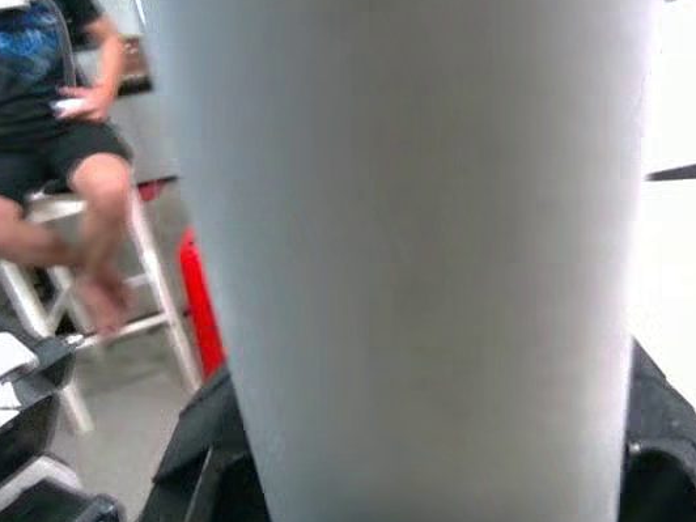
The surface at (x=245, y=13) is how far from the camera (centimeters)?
Somewhere near 3.9 cm.
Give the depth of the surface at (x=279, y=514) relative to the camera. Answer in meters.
The surface at (x=279, y=514) sits about 0.063 m away.
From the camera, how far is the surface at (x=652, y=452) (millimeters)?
61 mm.
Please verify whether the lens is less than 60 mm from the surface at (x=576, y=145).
Yes.
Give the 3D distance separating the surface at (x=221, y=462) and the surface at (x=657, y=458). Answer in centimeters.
It comes to 5.1 cm.
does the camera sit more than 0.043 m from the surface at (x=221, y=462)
Yes.
